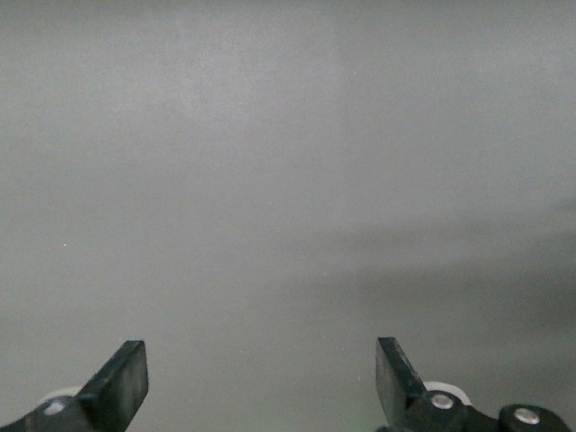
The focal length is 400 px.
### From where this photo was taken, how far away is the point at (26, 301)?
24.3 inches

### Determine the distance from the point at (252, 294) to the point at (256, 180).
6.9 inches

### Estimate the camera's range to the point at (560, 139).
21.7 inches

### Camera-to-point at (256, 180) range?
22.6 inches

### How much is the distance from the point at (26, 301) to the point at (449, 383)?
26.9 inches

